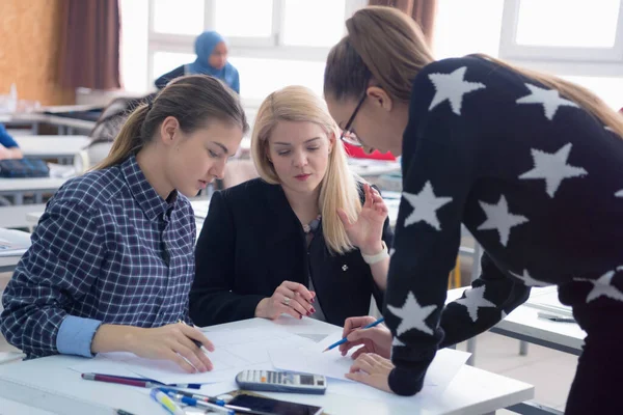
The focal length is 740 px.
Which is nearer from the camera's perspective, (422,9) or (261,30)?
(422,9)

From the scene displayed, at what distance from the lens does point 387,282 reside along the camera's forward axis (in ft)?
3.28

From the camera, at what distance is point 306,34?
609 cm

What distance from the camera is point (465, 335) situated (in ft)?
4.14

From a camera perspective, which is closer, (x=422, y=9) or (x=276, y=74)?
(x=422, y=9)

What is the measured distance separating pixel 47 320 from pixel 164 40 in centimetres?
609

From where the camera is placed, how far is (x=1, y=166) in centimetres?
320

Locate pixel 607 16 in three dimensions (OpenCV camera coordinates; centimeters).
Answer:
(175, -113, 435)

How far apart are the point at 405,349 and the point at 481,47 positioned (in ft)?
13.9

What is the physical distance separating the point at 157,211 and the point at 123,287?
17cm

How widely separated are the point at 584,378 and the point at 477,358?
2.54m

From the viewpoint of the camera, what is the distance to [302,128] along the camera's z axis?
1.81m

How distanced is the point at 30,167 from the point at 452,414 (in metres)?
2.64

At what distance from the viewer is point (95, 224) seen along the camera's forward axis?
1357 mm

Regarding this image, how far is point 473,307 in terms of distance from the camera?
126cm

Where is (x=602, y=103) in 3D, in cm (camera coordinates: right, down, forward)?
(41, -15, 105)

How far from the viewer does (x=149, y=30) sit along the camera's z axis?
7.14m

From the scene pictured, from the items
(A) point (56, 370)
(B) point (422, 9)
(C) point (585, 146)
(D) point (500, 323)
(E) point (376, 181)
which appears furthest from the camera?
(B) point (422, 9)

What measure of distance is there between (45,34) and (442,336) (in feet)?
24.2

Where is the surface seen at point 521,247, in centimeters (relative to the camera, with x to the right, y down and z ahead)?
(28, 5, 99)

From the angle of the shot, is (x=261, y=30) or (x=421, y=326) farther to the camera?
(x=261, y=30)

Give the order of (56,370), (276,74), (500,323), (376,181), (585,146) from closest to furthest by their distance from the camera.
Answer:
(585,146), (56,370), (500,323), (376,181), (276,74)

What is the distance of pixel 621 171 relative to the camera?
96cm
